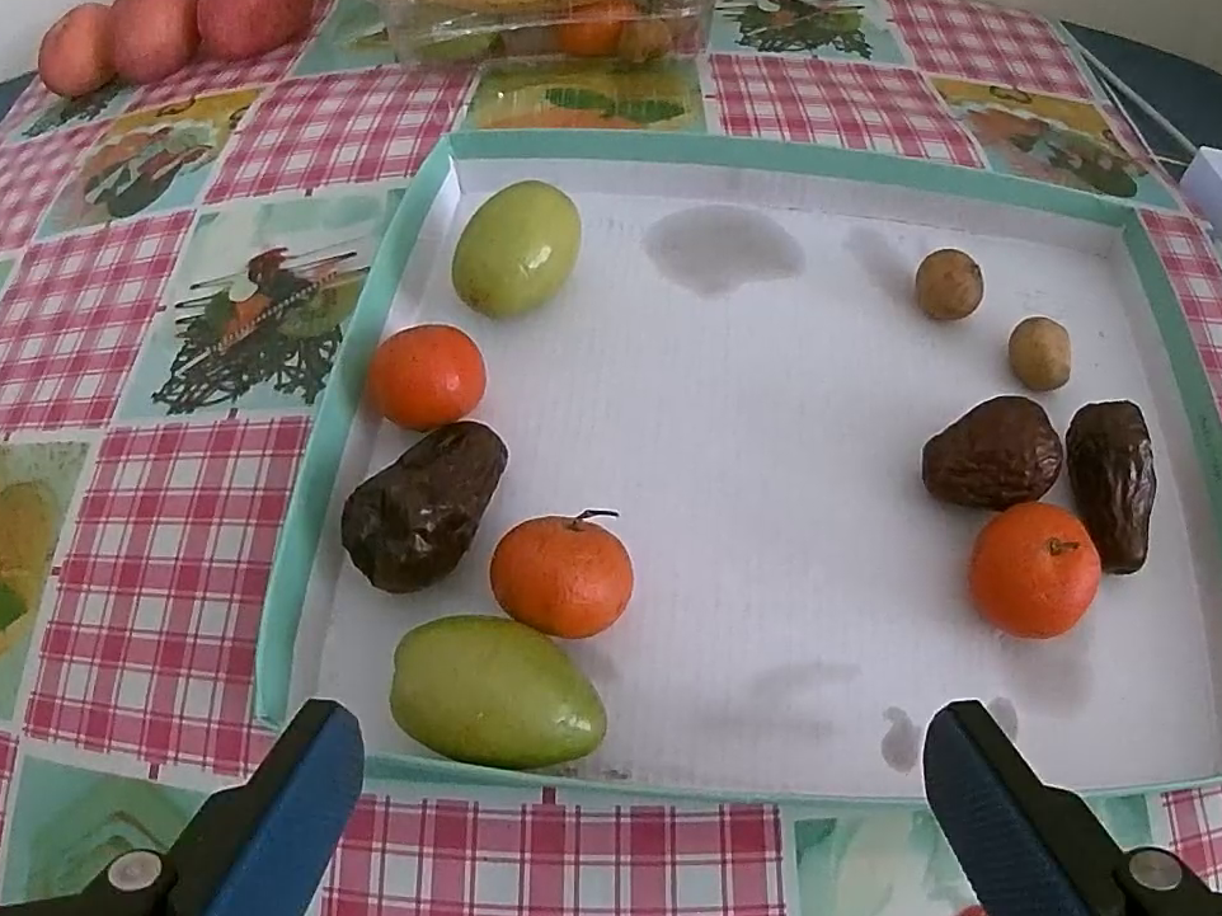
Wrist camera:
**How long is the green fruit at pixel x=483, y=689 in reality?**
Looks like 5.2cm.

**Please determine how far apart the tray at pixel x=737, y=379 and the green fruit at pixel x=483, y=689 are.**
That's roughly 13.7cm.

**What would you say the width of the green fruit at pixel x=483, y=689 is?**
I'd estimate 3.6cm.

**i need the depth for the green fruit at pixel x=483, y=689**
Maybe 18.0cm.

